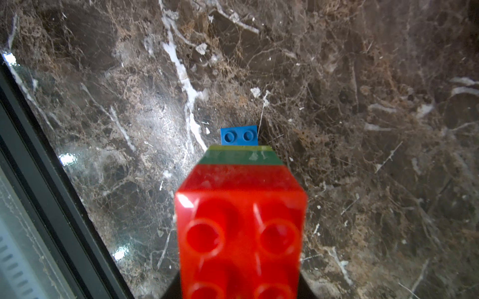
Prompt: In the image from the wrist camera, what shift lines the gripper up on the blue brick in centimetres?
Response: right by 0.0 cm, up by 3.6 cm

